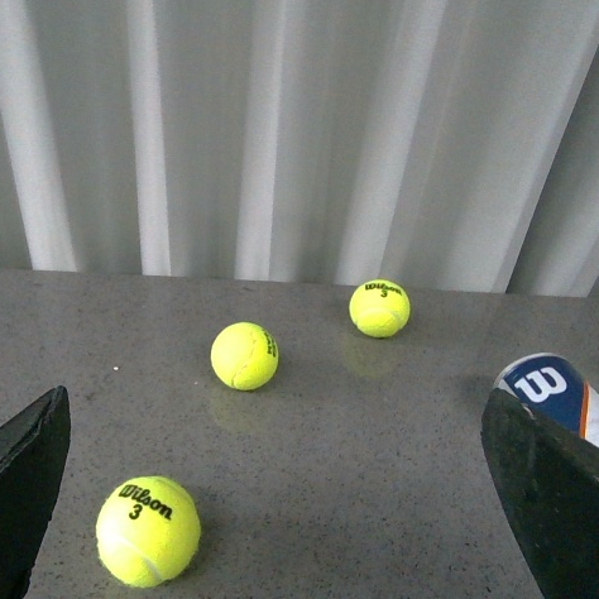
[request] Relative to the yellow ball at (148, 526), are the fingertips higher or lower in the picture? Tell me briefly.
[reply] In the picture, the fingertips appear higher than the yellow ball at (148, 526).
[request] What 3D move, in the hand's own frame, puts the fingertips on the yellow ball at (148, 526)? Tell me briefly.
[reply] It's 5.7 cm left, 20.7 cm down and 12.4 cm forward.
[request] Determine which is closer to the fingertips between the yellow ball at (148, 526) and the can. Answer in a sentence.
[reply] The hand is nearer to either the yellow ball at (148, 526) or the can, and that one is the yellow ball.
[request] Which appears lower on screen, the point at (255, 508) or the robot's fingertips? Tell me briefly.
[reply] In the 2D image, the point at (255, 508) appears lower than the robot's fingertips.
